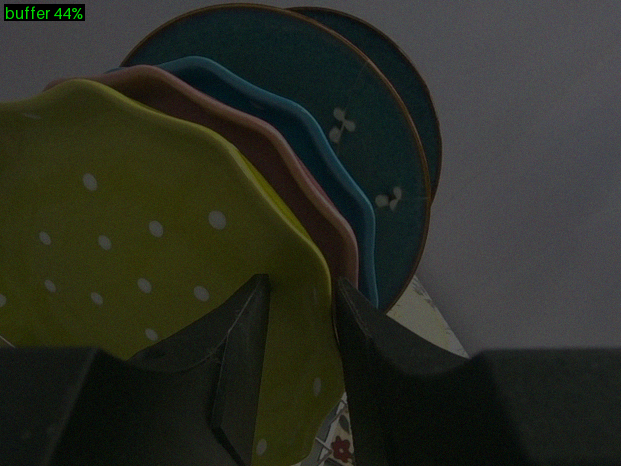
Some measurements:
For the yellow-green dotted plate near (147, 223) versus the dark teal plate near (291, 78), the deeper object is the dark teal plate.
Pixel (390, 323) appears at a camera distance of 94 millimetres.
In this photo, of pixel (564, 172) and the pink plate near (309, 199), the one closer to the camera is the pink plate near (309, 199).
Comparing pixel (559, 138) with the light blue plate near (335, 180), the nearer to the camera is the light blue plate near (335, 180).
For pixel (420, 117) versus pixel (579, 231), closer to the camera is pixel (420, 117).
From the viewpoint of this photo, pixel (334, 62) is 191 millimetres away.
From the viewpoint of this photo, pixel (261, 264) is 145 millimetres away.
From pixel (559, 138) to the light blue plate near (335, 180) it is 864 millimetres.
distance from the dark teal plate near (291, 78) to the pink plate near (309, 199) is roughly 94 millimetres
